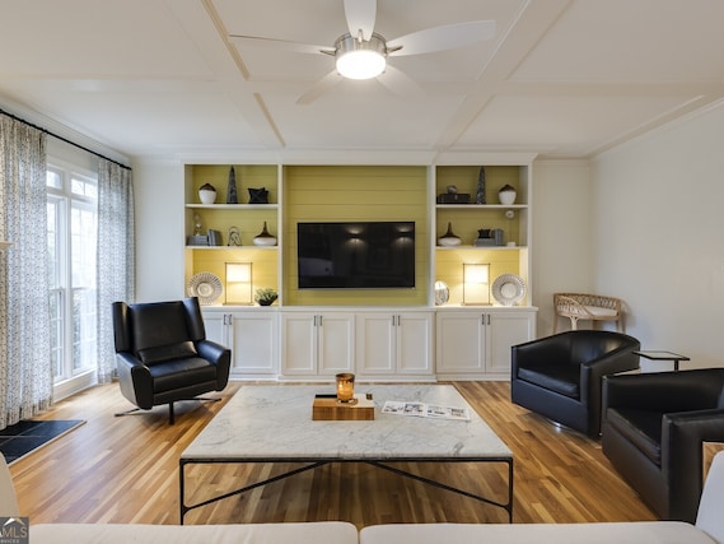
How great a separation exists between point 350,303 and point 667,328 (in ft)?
10.5

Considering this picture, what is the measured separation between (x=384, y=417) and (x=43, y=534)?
5.39 feet

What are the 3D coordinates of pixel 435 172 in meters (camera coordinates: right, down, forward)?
(0.87, -1.17, 4.85)

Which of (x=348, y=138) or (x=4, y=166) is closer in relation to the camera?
(x=4, y=166)

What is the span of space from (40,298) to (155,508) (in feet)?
7.75

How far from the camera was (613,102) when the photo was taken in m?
3.38

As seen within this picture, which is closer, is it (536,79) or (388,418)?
(388,418)

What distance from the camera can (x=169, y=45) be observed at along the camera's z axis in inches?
96.7

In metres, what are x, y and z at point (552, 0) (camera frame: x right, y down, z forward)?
(0.95, -1.34, 2.04)

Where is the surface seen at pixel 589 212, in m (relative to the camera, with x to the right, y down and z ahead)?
(2.81, -0.74, 5.09)

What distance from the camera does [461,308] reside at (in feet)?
15.4

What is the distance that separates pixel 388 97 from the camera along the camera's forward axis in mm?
3215

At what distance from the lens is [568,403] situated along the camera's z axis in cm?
314

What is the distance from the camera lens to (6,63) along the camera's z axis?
2.68 meters

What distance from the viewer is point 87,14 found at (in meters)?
2.16

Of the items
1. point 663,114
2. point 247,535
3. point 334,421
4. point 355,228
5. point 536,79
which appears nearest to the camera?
point 247,535

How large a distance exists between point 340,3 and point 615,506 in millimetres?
3067

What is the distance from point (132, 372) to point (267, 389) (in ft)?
3.74

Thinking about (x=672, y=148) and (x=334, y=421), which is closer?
(x=334, y=421)

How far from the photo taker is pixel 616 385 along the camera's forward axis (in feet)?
8.50

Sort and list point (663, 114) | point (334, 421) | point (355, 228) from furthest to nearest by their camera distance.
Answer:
point (355, 228)
point (663, 114)
point (334, 421)

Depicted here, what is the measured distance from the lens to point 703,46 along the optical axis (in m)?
2.51

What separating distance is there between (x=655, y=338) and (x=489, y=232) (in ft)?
6.40
